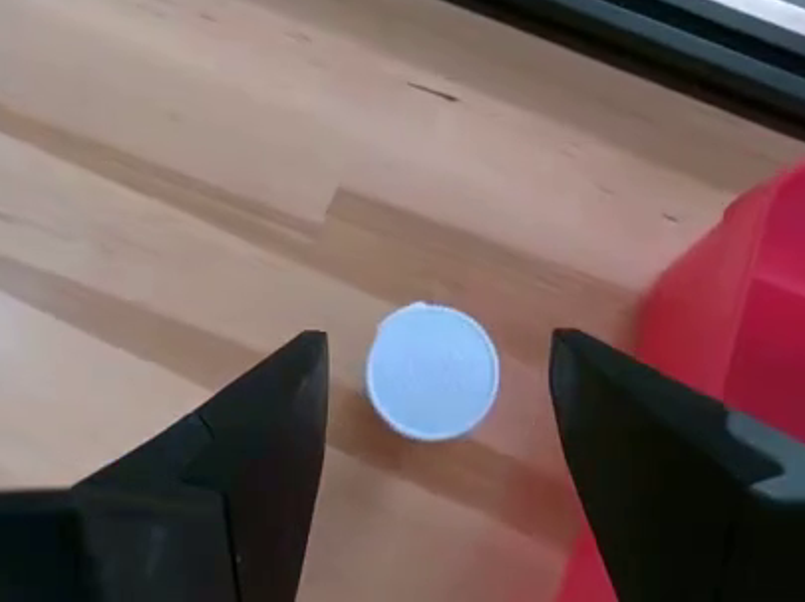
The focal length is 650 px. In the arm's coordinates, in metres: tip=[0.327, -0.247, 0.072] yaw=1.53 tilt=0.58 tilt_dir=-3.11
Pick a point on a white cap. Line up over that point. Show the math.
White cap: pixel (434, 354)
Going straight down, the gripper lands at: (445, 357)
Error right in the image ≈ -0.002 m
Error up in the image ≈ 0.001 m
Image right, in the arm's axes = (cos(yaw), sin(yaw)) = (cos(1.53), sin(1.53)) = (0.041, 0.999)
Image up, in the arm's axes = (-sin(yaw), cos(yaw)) = (-0.999, 0.041)
Move = error right * image right + error up * image up = -0.002 * (0.041, 0.999) + 0.001 * (-0.999, 0.041) = (-0.001, -0.002) m
Target = tip + move = (0.327, -0.247) + (-0.001, -0.002) = (0.326, -0.249) m
Length of the move = sqrt((-0.001)^2 + (-0.002)^2) = 0.002 m
Lined up before the move (within 0.02 m)? 0.002 < 0.02, so yes
